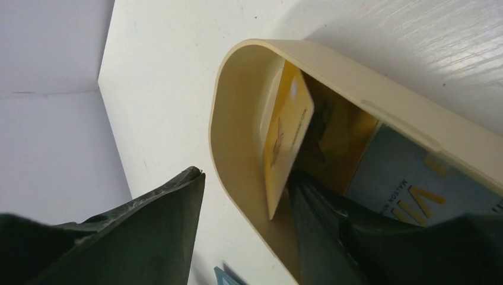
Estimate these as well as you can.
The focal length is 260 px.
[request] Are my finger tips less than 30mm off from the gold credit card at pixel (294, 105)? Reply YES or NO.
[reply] NO.
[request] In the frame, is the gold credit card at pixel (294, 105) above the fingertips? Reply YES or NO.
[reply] YES.
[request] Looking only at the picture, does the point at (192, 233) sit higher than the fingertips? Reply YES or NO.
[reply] NO.
